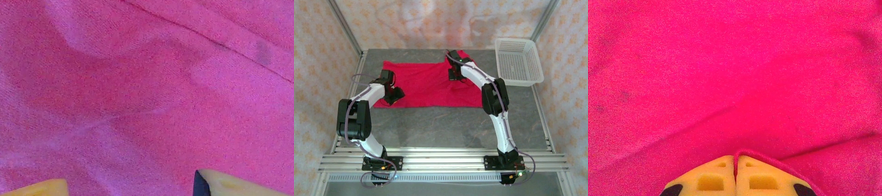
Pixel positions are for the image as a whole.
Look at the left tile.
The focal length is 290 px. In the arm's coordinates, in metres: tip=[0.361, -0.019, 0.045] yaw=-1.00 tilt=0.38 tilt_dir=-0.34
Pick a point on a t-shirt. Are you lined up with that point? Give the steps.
T-shirt: pixel (138, 49)
Going straight down, the gripper lands at: (108, 143)
Error right in the image ≈ 0.014 m
Error up in the image ≈ 0.040 m
Image right, in the arm's axes = (cos(yaw), sin(yaw)) = (cos(-1.00), sin(-1.00)) = (0.540, -0.841)
Image up, in the arm's axes = (-sin(yaw), cos(yaw)) = (0.841, 0.540)
Move = error right × image right + error up × image up = 0.014 × (0.540, -0.841) + 0.040 × (0.841, 0.540) = (0.041, 0.010) m
New position = tip + move = (0.361, -0.019) + (0.041, 0.010) = (0.402, -0.009) m
Distance to move = √(0.041² + 0.010²) = 0.042 m
Lined up (within 0.02 m)? 0.042 ≥ 0.02, so no
